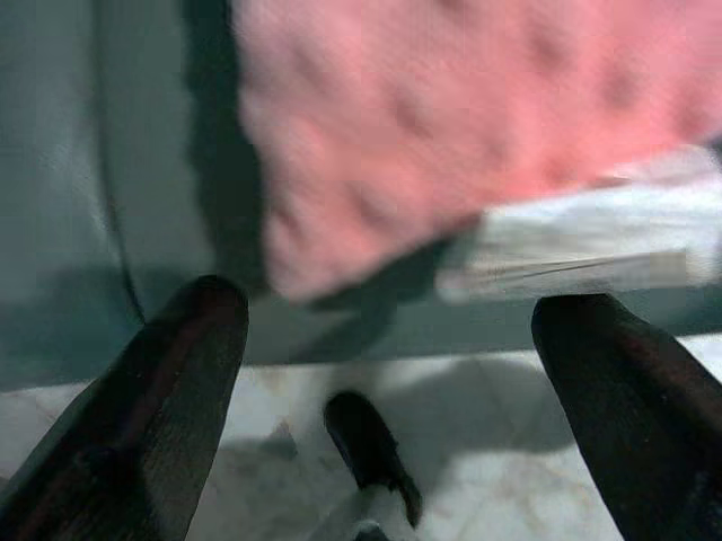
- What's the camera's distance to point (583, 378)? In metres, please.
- 0.083 m from the camera.
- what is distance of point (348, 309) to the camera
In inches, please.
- Approximately 6.6 in.
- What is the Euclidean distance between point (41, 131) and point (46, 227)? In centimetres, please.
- Around 3.8 cm.
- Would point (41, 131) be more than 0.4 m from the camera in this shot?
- No.
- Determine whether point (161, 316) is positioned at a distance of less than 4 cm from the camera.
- No.
